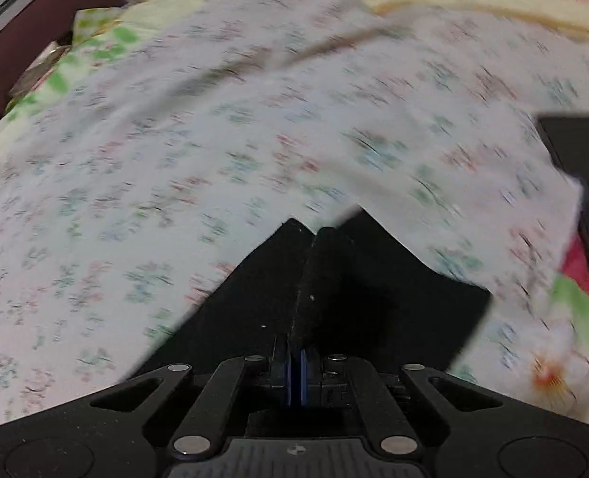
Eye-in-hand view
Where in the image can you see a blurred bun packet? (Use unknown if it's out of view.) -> unknown
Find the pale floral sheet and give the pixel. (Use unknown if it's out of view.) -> x=182, y=169
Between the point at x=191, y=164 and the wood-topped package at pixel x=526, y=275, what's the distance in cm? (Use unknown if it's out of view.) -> unknown
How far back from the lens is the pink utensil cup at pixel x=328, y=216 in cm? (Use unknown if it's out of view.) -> unknown
